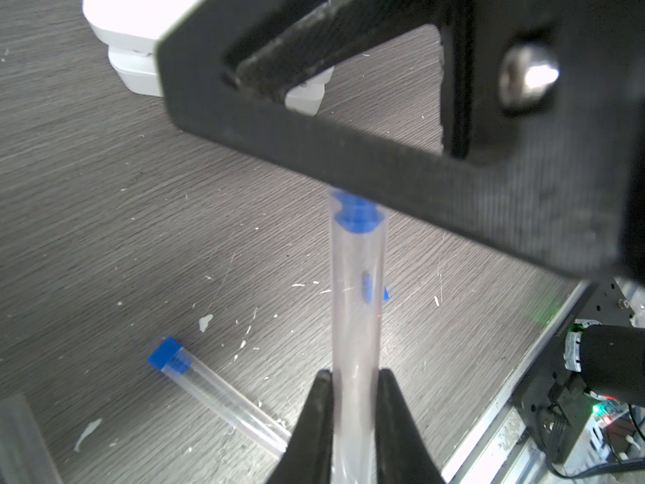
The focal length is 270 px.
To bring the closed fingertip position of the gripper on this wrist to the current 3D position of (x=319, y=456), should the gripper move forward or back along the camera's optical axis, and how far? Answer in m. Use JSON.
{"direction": "back", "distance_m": 0.033}

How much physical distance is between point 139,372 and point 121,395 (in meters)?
0.01

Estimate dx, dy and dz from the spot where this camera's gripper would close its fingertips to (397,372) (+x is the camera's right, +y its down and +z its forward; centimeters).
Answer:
(5.3, 5.2, 12.3)

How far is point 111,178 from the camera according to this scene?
0.626 ft

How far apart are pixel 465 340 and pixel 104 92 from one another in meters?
0.34

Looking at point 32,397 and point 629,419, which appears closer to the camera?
point 32,397

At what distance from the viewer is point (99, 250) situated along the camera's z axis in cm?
18.2

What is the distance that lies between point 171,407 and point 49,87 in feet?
0.69

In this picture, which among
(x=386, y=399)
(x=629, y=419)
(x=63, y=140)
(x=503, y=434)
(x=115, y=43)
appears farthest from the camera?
(x=629, y=419)

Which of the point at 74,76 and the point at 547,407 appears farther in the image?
the point at 547,407

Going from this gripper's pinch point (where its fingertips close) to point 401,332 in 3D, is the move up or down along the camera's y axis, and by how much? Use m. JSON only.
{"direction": "down", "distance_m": 0.024}

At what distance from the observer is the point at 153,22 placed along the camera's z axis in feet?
0.51

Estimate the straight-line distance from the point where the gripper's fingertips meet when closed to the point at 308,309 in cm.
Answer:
11.5

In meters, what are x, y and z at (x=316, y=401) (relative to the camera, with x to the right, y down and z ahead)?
(-0.001, 0.042, 0.078)

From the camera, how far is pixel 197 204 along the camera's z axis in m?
0.20

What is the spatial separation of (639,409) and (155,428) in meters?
0.46

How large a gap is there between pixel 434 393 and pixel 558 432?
0.443ft

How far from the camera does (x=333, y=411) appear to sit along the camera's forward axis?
0.08 metres

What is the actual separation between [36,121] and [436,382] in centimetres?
33.6

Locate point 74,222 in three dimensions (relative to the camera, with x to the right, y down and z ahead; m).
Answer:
(-0.152, -0.012, 0.181)

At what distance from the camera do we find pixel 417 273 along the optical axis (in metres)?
0.24

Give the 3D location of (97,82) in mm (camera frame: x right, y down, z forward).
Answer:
(-155, -104, 200)

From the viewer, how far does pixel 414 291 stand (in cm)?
23.7

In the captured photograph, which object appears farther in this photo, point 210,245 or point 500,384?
point 500,384

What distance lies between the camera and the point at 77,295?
0.17 meters

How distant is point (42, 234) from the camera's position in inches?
6.94

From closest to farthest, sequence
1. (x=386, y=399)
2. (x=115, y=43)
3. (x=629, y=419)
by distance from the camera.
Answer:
(x=386, y=399) < (x=115, y=43) < (x=629, y=419)
